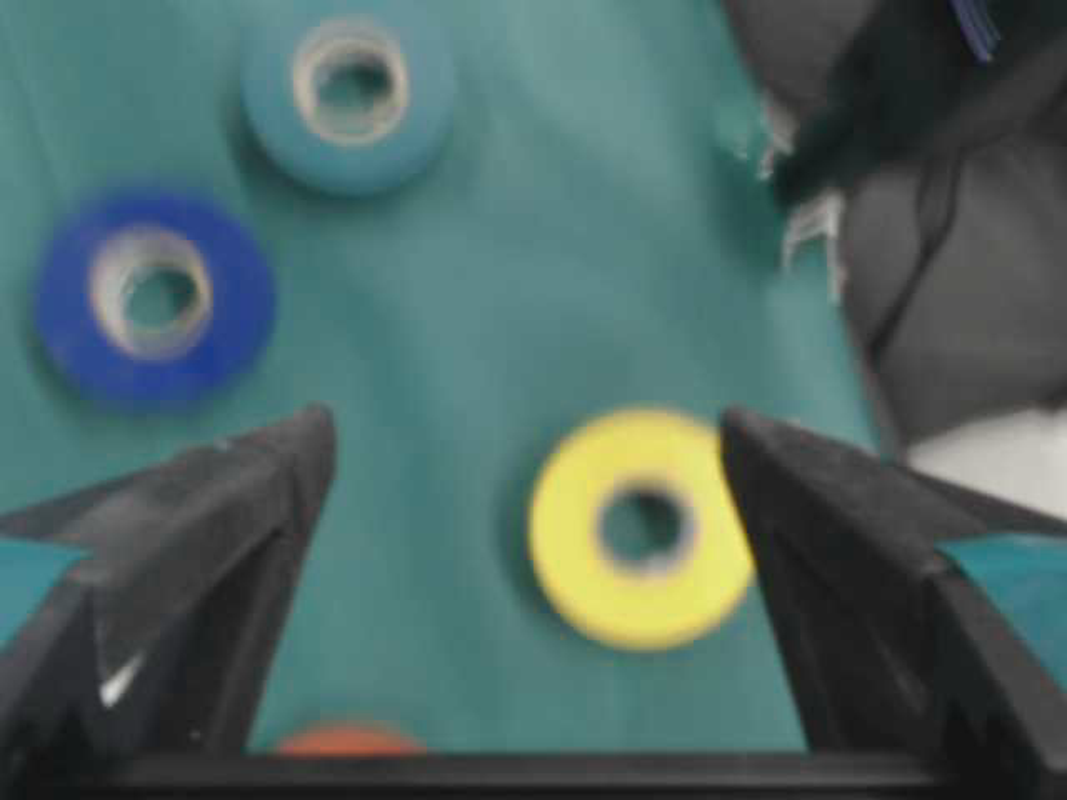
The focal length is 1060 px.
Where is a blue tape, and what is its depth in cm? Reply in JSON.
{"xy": [127, 382], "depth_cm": 34.7}
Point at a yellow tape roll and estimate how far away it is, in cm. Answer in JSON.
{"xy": [661, 454], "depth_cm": 35.6}
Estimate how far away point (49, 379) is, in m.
0.363
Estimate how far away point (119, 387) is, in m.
0.347
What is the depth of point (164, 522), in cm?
10.9
